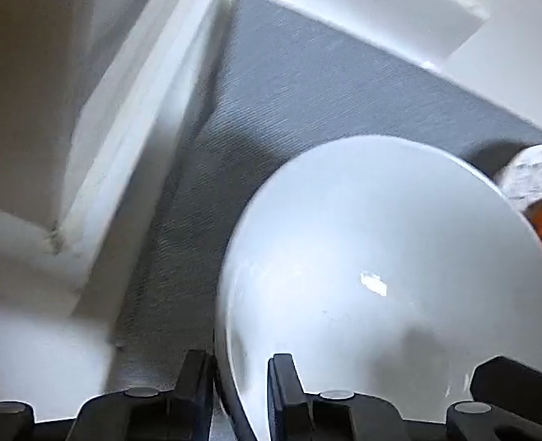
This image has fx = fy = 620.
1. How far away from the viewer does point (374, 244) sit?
~189 mm.
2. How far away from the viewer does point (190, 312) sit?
~237 mm.
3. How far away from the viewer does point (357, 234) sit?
~187 mm.
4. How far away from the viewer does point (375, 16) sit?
~333 mm.
